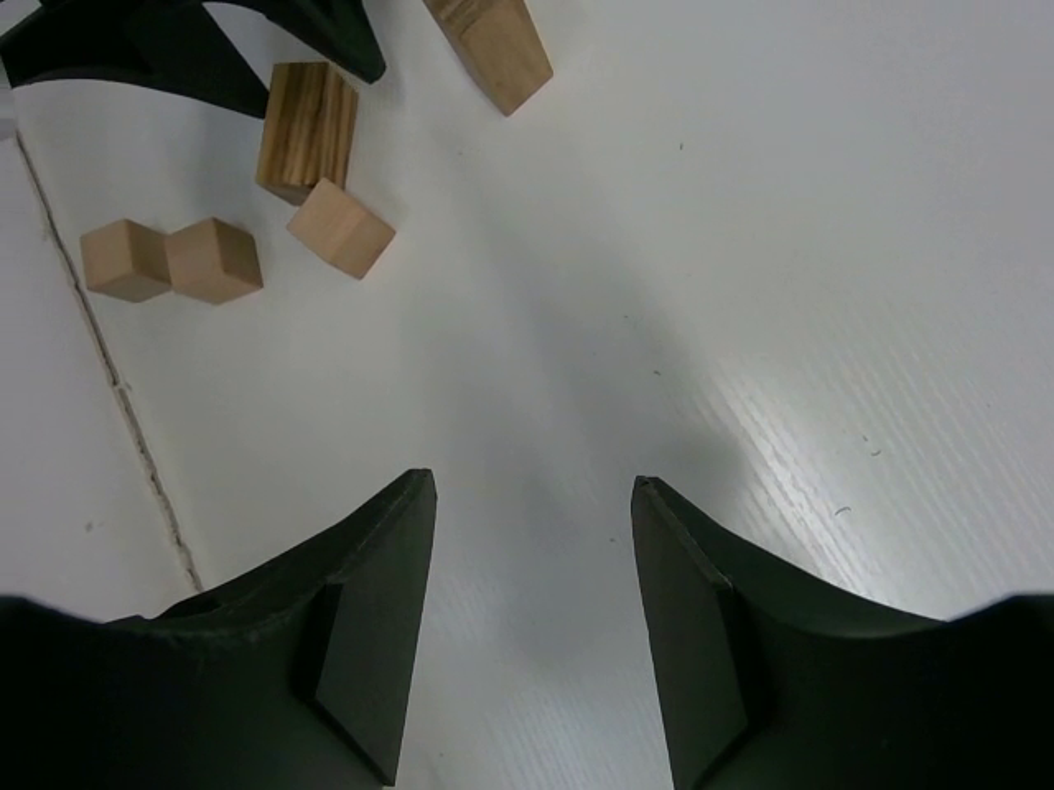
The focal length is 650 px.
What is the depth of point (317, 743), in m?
0.077
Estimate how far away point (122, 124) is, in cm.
35.9
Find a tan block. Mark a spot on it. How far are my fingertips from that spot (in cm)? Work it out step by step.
Where the fingertips would meet: at (526, 497), depth ~ 14.9 cm
Tan block: at (335, 226), depth ~ 28.7 cm
Forward = object depth - fingertip depth = 28.7 - 14.9 = 13.8 cm
Right of the fingertips ~ -8.8 cm
Down from the fingertips ~ -10.0 cm
Straight-line distance = sqrt(forward**2 + right**2 + down**2) = sqrt(13.8**2 + (-8.8)**2 + (-10.0)**2) = 19.2 cm
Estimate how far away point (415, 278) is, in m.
0.307
